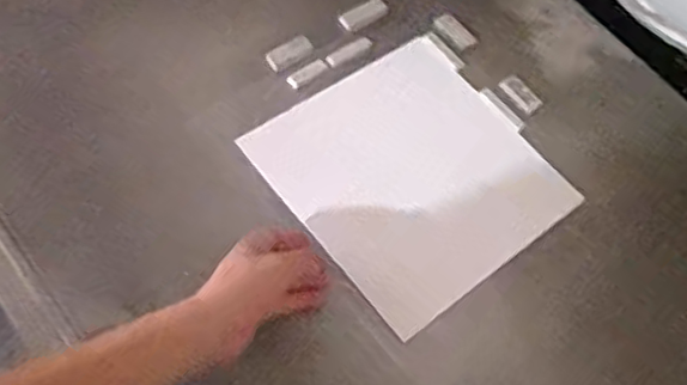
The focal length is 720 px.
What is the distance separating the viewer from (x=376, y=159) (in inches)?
29.14

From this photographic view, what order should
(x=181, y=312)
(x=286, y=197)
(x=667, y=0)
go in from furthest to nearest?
(x=667, y=0) → (x=286, y=197) → (x=181, y=312)

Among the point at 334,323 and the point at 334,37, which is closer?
the point at 334,323

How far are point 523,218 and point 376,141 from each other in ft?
0.550

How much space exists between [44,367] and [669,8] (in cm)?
79.0

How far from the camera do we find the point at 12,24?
2.415 ft

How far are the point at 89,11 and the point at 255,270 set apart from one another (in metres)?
0.373

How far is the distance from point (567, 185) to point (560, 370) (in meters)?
0.194

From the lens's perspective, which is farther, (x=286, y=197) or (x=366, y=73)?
(x=366, y=73)

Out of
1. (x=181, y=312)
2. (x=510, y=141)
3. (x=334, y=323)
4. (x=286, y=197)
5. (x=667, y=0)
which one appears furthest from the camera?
(x=667, y=0)

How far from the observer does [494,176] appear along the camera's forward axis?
0.746 m

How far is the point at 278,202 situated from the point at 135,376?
0.757ft

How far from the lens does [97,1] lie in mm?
757

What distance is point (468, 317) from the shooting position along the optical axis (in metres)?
0.670

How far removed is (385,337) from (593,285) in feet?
0.708

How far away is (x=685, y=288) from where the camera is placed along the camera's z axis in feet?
2.318

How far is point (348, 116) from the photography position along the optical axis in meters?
0.759

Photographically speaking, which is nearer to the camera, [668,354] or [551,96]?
[668,354]

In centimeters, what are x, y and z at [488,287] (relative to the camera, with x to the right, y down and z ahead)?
(13.8, 9.0, 68.6)

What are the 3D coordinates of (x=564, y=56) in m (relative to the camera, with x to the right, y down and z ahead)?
(0.257, -0.158, 0.843)

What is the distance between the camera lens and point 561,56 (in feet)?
2.762

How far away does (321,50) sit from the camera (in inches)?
31.14

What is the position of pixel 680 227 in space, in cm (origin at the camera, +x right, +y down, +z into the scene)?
(34.5, 3.6, 74.1)
